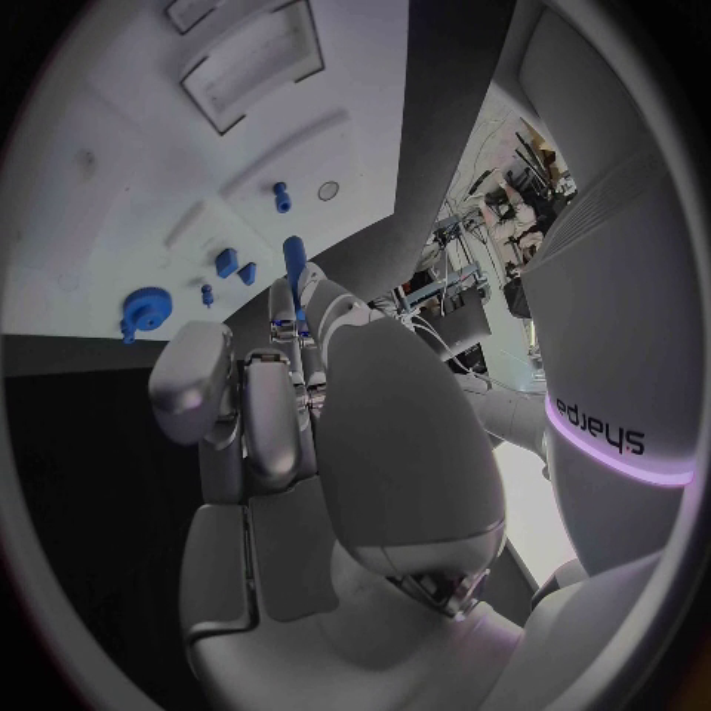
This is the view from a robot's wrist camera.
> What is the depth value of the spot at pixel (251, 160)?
110 millimeters
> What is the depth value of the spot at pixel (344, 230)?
250 millimeters
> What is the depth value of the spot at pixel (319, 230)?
223 millimeters
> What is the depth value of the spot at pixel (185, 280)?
169 millimeters
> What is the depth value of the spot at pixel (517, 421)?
329 millimeters
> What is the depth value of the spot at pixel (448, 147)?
169 millimeters
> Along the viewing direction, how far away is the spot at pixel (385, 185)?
202 millimeters
